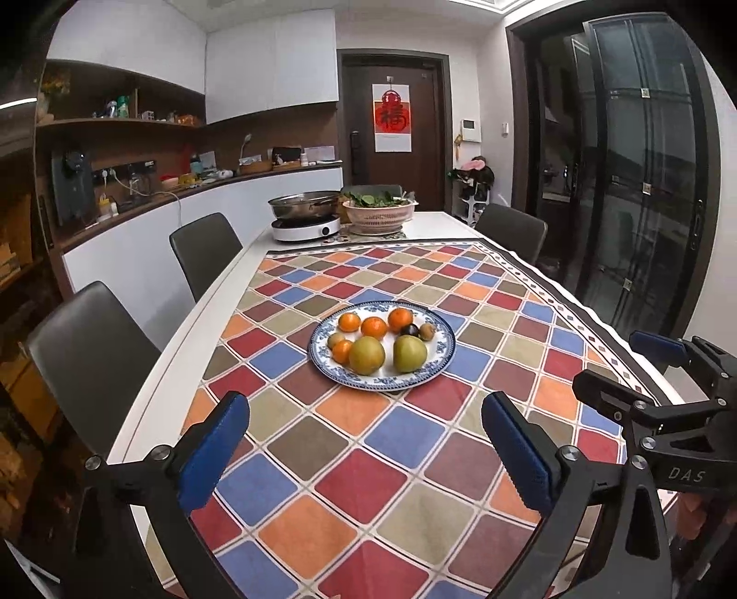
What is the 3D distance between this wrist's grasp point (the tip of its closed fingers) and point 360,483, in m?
0.17

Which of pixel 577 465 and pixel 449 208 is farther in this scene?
pixel 449 208

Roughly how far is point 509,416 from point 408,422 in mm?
235

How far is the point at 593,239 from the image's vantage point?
1.16m

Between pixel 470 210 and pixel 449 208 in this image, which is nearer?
pixel 470 210

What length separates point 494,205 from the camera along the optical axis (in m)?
0.99

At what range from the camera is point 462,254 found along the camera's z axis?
2.547ft

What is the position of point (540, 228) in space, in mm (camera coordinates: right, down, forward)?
(559, -272, 755)

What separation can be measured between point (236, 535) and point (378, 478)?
155 millimetres

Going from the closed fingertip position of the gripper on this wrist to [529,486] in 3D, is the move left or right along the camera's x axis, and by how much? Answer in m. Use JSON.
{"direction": "right", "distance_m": 0.051}

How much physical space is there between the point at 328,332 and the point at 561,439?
1.218 feet

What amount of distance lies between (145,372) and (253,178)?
5.454ft

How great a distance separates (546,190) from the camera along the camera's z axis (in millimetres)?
1939

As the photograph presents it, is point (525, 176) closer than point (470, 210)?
Yes

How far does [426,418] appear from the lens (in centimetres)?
31.0

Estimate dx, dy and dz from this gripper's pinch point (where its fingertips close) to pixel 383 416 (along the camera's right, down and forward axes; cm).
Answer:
(2.2, 8.6, 18.6)

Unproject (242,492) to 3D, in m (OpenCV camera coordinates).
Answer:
(-0.126, 0.182, 0.227)

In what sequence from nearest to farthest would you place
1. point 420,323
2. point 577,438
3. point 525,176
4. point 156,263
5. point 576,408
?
point 577,438, point 576,408, point 420,323, point 156,263, point 525,176

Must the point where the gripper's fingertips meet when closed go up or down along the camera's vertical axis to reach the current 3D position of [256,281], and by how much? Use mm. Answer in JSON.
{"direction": "up", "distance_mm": 114}

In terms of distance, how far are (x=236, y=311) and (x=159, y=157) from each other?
71.74 inches

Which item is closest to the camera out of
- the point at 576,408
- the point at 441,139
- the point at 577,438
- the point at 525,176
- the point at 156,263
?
the point at 577,438

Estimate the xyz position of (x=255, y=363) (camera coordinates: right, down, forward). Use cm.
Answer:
(-16.7, 7.6, 40.5)

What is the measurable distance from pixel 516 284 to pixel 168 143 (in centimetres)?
234.7

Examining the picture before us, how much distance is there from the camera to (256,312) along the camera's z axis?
0.54m

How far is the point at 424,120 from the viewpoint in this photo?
2105 millimetres

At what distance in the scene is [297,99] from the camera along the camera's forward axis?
154.4 cm

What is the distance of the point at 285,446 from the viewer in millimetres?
281
